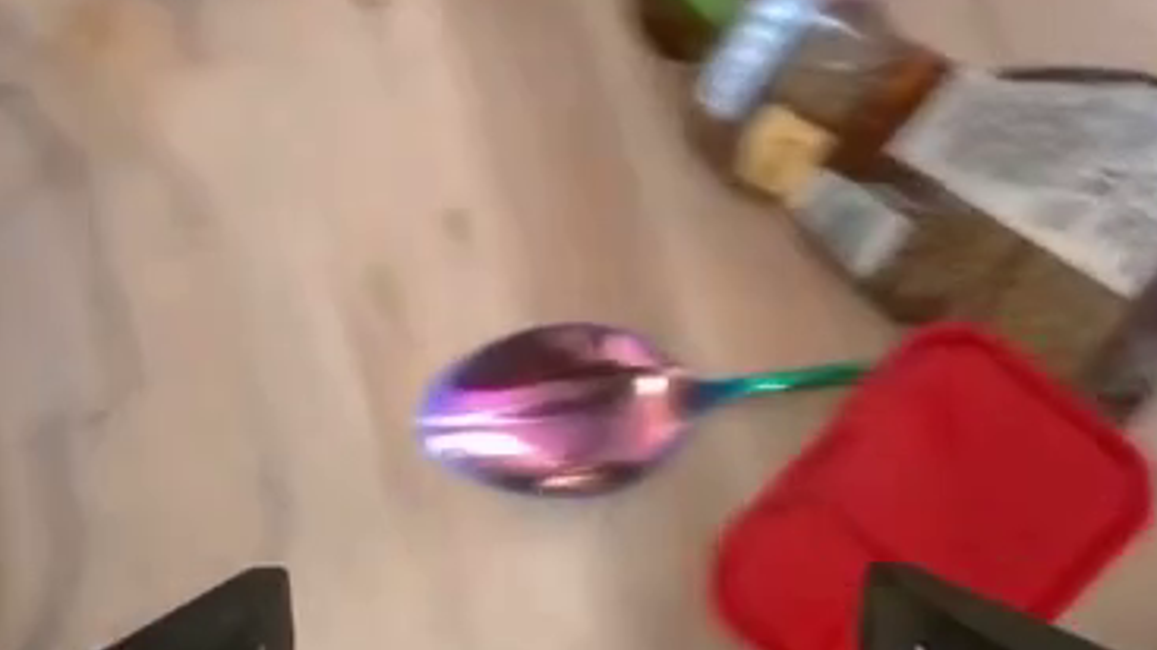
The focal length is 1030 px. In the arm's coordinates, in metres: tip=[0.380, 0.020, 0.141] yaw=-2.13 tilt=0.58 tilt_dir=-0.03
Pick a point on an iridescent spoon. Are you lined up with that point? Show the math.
Iridescent spoon: at (569, 408)
Where the gripper would land: (690, 598)
Gap right in the image ≈ -0.036 m
Gap up in the image ≈ 0.044 m
Image right, in the arm's axes = (cos(yaw), sin(yaw)) = (cos(-2.13), sin(-2.13)) = (-0.531, -0.848)
Image up, in the arm's axes = (-sin(yaw), cos(yaw)) = (0.848, -0.531)
Move = gap right × image right + gap up × image up = -0.036 × (-0.531, -0.848) + 0.044 × (0.848, -0.531) = (0.056, 0.007) m
New position = tip + move = (0.380, 0.020) + (0.056, 0.007) = (0.436, 0.027) m
Length of the move = √(0.056² + 0.007²) = 0.056 m
Lined up (within 0.02 m)? 0.056 ≥ 0.02, so no
